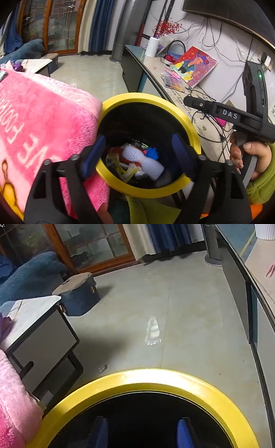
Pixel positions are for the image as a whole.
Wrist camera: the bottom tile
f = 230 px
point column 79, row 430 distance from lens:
28.5 centimeters
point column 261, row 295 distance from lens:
46.2 centimeters
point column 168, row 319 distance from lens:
129.7 centimeters
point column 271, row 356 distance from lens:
48.3 centimeters
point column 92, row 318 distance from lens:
162.6 centimeters
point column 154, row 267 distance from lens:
200.6 centimeters
